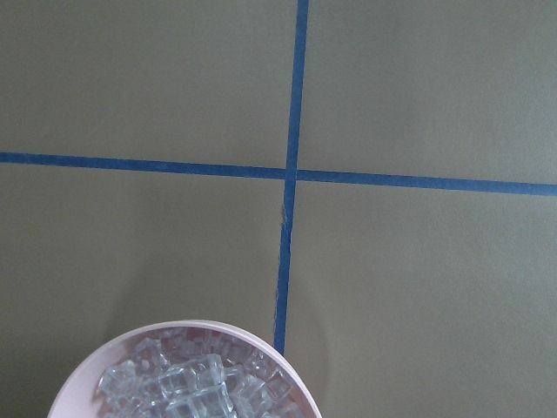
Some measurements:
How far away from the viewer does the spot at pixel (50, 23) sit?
0.392 m.
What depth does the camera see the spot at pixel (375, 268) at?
0.369 m.
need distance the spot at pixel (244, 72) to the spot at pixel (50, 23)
0.198 m.
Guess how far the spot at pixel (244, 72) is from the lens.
0.381 m.
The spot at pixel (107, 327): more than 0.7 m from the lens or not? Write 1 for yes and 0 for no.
0
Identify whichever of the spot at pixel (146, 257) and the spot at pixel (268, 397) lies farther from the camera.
The spot at pixel (146, 257).
